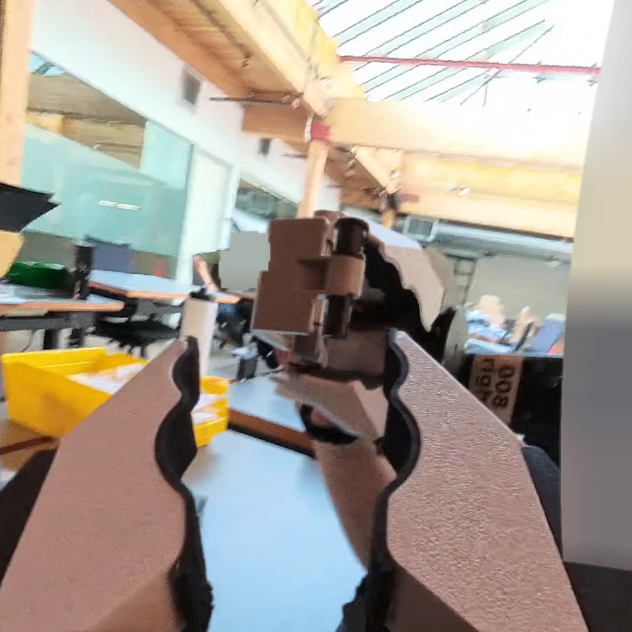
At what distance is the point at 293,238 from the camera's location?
0.347 feet

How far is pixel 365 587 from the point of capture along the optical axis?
0.479 meters

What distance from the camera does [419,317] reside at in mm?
235

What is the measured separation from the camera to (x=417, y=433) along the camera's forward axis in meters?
0.094

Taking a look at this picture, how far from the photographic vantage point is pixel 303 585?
0.487 metres

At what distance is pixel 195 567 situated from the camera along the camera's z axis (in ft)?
0.231

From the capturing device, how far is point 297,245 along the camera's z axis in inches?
4.13

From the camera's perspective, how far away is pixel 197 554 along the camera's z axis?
0.070 meters

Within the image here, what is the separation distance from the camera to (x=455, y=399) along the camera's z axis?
10.4cm
